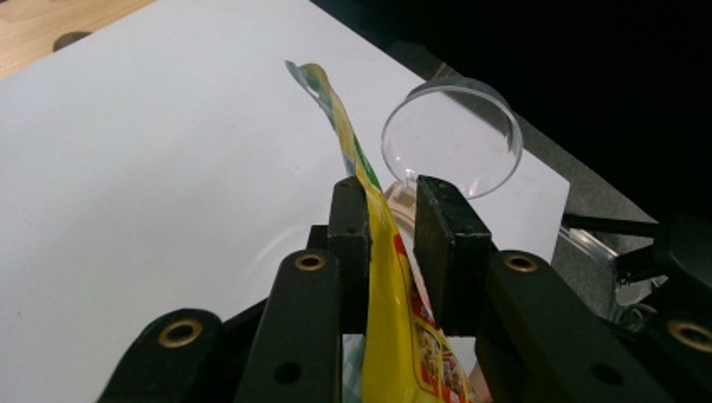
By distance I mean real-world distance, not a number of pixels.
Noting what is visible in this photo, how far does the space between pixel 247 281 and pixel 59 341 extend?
0.12 m

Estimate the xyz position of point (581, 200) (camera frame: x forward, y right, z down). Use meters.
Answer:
(1.479, 0.922, -0.004)

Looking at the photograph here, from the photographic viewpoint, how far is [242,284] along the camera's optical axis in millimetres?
283

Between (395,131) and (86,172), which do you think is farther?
(86,172)

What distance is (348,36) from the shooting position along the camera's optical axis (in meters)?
0.45

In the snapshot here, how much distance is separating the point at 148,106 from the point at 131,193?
88mm

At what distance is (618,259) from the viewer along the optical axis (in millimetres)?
1361

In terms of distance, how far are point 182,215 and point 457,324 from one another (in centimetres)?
26.5

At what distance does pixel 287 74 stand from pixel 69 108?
19.8 centimetres

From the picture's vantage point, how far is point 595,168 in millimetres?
1267

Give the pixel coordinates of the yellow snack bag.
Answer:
(395, 334)

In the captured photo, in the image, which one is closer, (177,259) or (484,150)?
(484,150)

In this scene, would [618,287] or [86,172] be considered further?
[618,287]

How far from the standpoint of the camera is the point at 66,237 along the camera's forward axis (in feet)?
0.85

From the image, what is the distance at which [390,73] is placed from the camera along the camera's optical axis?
445mm

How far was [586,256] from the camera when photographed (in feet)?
4.54

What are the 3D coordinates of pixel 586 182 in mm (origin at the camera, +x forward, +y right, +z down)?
(1537, 979, -83)

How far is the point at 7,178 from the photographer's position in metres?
0.26
